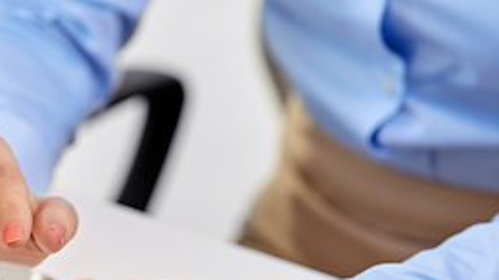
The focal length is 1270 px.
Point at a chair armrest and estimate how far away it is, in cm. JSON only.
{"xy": [152, 131], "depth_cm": 124.9}
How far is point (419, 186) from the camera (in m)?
1.076
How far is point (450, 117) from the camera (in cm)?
101.2
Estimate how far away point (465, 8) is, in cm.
94.9
